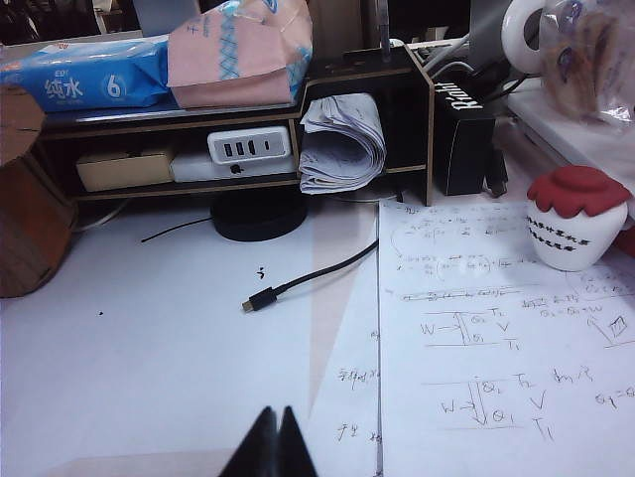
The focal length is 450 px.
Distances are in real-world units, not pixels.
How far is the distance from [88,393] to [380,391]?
0.617 feet

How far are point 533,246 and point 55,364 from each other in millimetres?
379

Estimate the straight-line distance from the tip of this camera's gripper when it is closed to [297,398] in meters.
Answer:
0.187

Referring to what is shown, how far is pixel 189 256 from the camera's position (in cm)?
42.1

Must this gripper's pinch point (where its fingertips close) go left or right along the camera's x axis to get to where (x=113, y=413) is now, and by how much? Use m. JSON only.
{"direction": "left", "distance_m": 0.120}

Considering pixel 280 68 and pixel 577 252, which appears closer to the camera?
pixel 577 252

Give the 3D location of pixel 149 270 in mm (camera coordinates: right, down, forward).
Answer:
(-157, 30, 408)

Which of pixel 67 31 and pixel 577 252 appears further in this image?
pixel 67 31

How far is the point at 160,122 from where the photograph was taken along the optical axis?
1.382ft

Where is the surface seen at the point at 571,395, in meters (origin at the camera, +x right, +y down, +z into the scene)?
(0.140, 0.089, 0.255)

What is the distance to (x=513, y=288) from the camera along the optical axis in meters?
0.337

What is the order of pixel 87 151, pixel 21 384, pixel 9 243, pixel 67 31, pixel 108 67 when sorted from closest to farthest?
pixel 21 384 → pixel 9 243 → pixel 108 67 → pixel 87 151 → pixel 67 31

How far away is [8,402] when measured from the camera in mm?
294

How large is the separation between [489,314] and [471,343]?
32mm

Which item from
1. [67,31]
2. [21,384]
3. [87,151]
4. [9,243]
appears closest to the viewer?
[21,384]

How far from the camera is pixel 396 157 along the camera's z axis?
45.5 centimetres

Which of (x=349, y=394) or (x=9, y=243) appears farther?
(x=9, y=243)

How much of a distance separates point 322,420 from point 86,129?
345mm

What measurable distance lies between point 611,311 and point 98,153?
1.539 feet

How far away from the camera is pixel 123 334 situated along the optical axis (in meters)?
0.339

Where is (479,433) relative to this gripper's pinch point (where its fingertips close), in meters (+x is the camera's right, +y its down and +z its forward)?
(0.092, 0.067, 0.146)

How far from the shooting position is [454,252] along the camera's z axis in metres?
0.383

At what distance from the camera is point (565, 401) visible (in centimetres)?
25.2

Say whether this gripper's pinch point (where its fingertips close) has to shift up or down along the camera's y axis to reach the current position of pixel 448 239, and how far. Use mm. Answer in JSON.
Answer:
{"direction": "up", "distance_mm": 35}

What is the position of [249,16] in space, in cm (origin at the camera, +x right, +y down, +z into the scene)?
(-6.6, -19.8, 40.8)

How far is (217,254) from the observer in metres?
0.420

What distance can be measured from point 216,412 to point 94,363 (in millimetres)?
108
